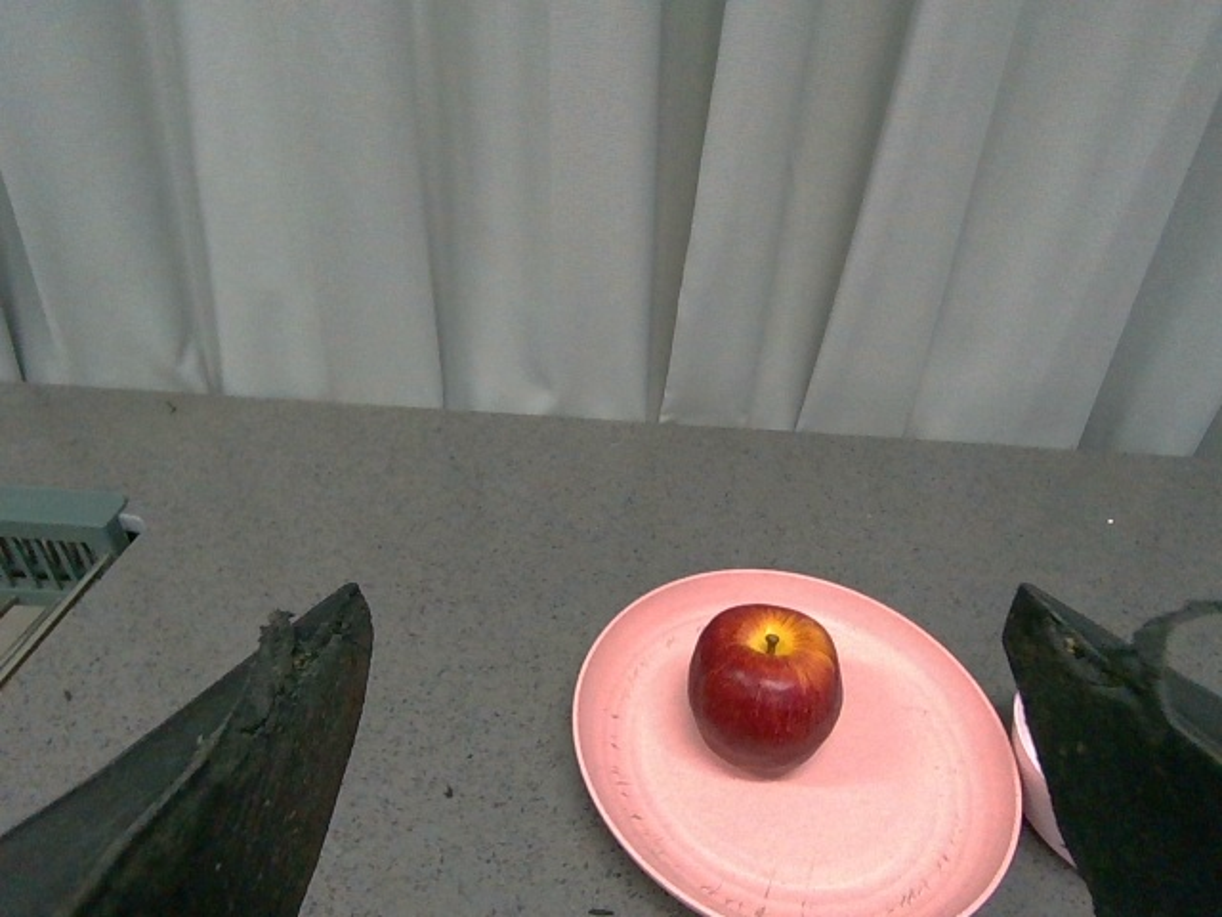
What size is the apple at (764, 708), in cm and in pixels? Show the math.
Physical span ≈ 8.3 cm
Opposite edges: (764, 604), (764, 774)
Apparent span = 774 - 604 = 170 px
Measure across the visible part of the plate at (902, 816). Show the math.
Physical span ≈ 22.4 cm
Opposite edges: (575, 743), (1007, 743)
Apparent span = 1007 - 575 = 432 px
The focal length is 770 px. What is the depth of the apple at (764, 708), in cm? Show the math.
Distance from the camera = focal length * physical span / apparent span = 770 * 8.3 / 170 = 37.6 cm
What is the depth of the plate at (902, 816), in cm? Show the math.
Distance from the camera = focal length * physical span / apparent span = 770 * 22.4 / 432 = 39.9 cm
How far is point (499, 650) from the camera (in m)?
0.465
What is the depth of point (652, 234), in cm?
61.2
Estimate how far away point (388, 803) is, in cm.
37.6
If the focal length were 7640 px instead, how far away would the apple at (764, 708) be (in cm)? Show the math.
Distance from the camera = focal length * physical span / apparent span = 7640 * 8.3 / 170 = 373.0 cm
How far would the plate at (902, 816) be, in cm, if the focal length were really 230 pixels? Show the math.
Distance from the camera = focal length * physical span / apparent span = 230 * 22.4 / 432 = 11.9 cm
